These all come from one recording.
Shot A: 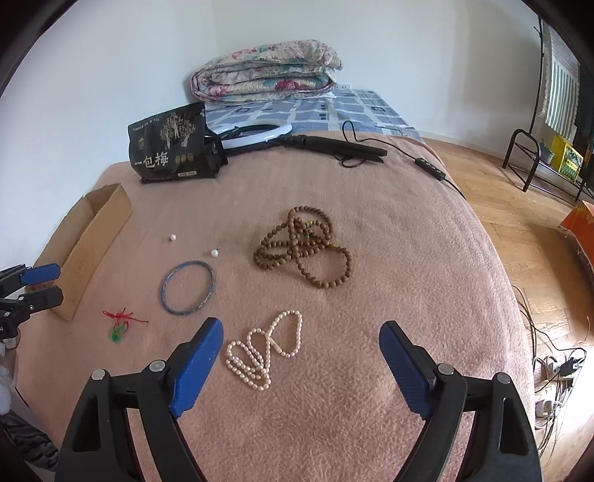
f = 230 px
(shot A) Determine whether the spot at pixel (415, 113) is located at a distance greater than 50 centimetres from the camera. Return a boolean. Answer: True
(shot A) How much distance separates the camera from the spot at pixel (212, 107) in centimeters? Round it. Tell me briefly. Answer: About 95 centimetres.
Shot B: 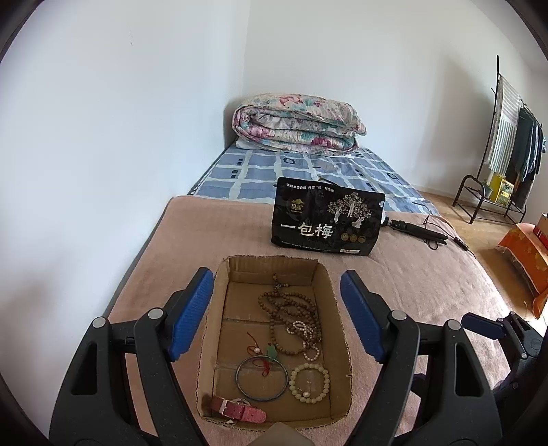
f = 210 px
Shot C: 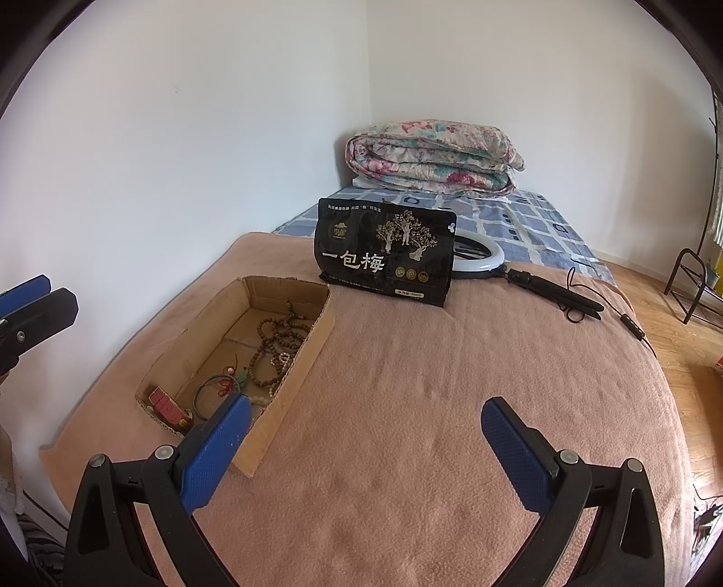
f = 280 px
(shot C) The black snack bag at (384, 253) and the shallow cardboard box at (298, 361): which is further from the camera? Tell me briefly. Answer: I think the black snack bag.
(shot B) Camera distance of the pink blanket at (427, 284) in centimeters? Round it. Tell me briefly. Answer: It's 38 centimetres away.
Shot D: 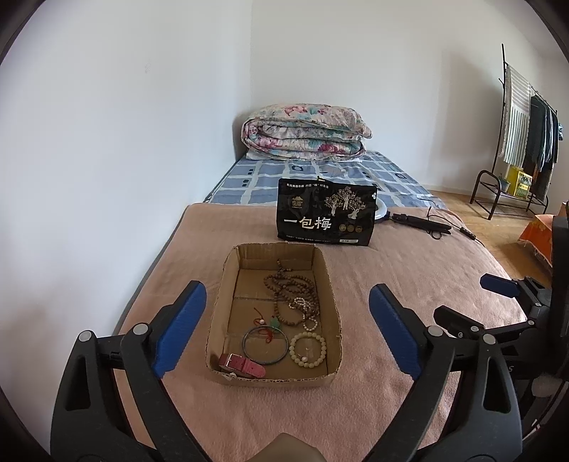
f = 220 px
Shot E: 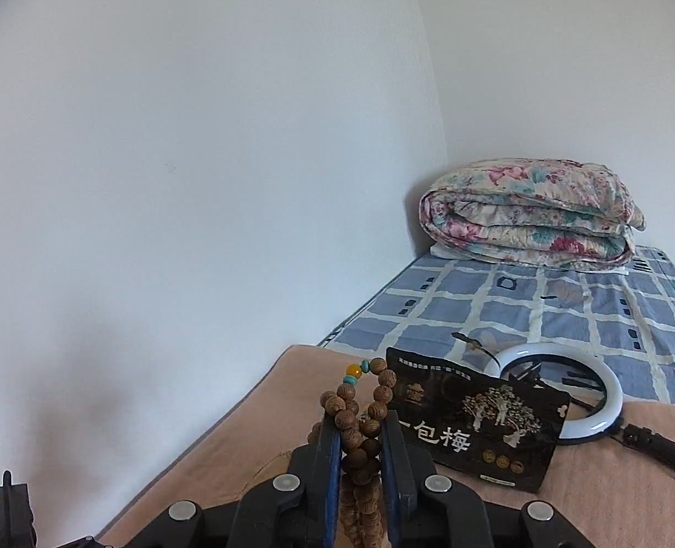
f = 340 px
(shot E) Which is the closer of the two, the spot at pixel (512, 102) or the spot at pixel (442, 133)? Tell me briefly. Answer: The spot at pixel (512, 102) is in front.
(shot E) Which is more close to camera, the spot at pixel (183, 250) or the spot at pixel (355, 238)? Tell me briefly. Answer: That's the spot at pixel (183, 250).
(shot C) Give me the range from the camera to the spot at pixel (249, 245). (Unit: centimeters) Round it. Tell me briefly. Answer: Depth: 64 centimetres.
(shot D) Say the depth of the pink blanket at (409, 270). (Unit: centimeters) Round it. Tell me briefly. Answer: 44 centimetres from the camera.
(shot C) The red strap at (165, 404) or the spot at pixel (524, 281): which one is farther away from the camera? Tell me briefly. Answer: The spot at pixel (524, 281) is more distant.
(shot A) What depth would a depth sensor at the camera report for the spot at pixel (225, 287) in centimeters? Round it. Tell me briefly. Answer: Approximately 23 centimetres.
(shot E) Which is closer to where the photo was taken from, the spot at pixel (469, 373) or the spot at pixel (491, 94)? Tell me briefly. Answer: It looks like the spot at pixel (469, 373) is nearer.
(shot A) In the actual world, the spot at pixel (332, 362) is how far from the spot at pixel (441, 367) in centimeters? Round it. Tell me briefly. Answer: I'd say 12 centimetres.
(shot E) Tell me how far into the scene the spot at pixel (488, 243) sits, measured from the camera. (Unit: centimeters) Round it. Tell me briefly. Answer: Estimated at 101 centimetres.
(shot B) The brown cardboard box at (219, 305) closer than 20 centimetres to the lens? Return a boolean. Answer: False
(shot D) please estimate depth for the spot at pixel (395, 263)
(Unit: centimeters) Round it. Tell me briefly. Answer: The depth is 47 centimetres.
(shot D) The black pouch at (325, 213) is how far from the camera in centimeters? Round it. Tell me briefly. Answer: Around 51 centimetres.
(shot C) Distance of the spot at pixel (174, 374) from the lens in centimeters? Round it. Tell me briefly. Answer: The depth is 30 centimetres.
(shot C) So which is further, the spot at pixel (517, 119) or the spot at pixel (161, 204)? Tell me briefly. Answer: The spot at pixel (517, 119) is the farther one.
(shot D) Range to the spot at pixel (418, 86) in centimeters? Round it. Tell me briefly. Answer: Estimated at 131 centimetres.
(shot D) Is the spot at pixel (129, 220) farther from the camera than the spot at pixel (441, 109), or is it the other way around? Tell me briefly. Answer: The spot at pixel (441, 109) lies farther out.
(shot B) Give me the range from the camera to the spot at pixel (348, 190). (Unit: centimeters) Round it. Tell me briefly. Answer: Its depth is about 41 centimetres.
